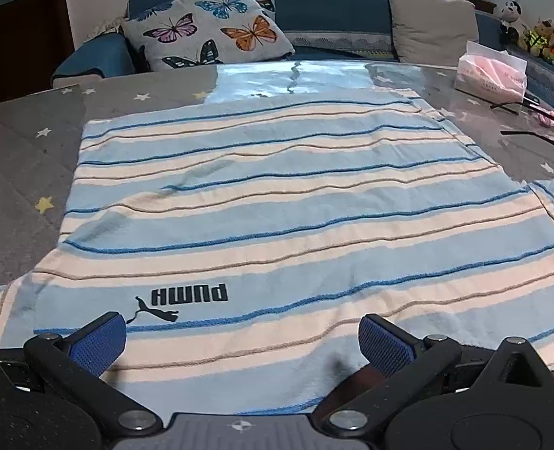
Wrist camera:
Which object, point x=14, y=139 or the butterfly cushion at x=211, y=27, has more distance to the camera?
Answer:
the butterfly cushion at x=211, y=27
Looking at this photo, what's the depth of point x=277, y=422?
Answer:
approx. 61mm
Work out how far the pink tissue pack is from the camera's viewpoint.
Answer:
approx. 480mm
